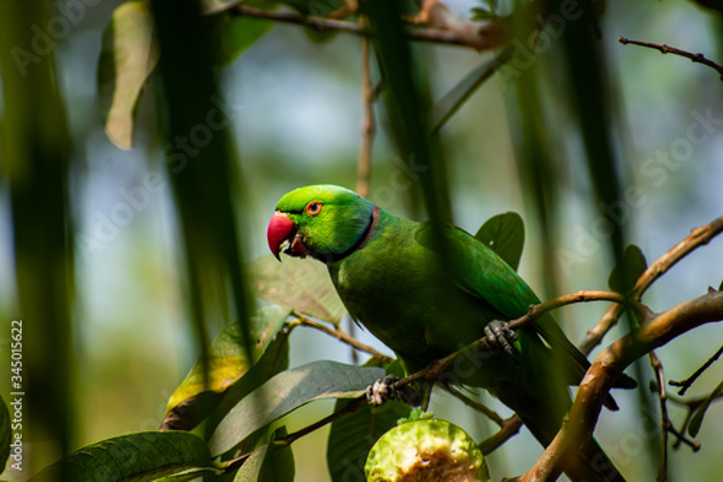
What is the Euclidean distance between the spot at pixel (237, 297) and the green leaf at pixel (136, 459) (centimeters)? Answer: Roughly 19.6 cm.
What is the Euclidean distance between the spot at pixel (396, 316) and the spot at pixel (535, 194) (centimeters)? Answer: Roughly 32.5 cm.
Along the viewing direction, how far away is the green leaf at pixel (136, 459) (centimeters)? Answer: Roughly 44.7 cm.
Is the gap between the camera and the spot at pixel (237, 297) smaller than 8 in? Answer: Nope.
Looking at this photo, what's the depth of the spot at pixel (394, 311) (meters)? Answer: Roughly 0.598 m.
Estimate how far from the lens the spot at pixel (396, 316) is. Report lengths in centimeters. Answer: Roughly 59.7 cm.
